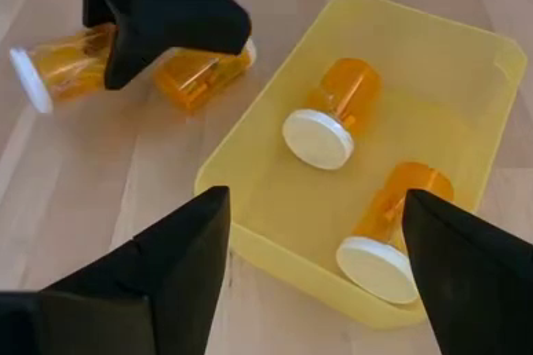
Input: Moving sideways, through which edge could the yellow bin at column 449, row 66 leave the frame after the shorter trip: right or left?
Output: right
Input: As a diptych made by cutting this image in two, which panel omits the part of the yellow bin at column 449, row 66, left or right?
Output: left
